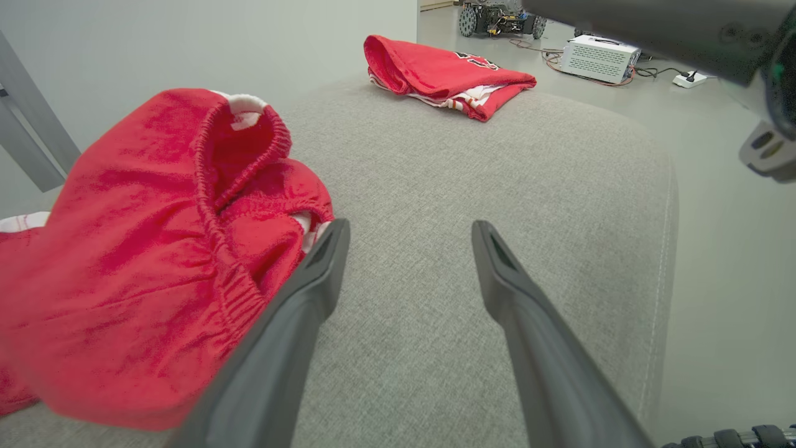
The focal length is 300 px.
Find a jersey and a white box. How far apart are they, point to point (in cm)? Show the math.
Jersey: at (444, 71), depth: about 41.8 cm
White box: at (601, 58), depth: about 154.4 cm
Gap across the image: about 117.3 cm
Depth gap = 154.4 - 41.8 = 112.6 cm
Straight-line distance = sqrt(gap across the image^2 + depth gap^2) = sqrt(117.3^2 + 112.6^2) = 162.6 cm
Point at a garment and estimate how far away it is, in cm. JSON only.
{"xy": [137, 248], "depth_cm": 13.4}
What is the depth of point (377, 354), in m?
0.148
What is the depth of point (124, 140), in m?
0.165
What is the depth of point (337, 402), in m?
0.132
